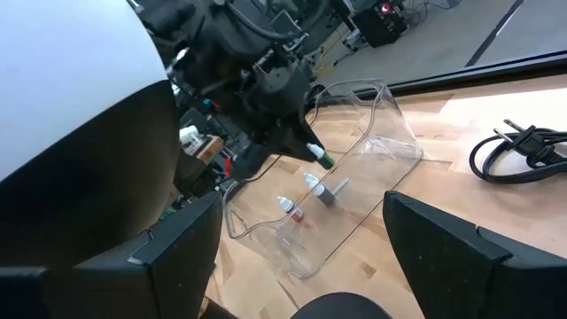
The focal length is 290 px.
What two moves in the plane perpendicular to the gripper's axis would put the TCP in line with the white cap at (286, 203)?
left: 0.5 centimetres, then down: 16.6 centimetres

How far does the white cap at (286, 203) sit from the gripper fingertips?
34.1 centimetres

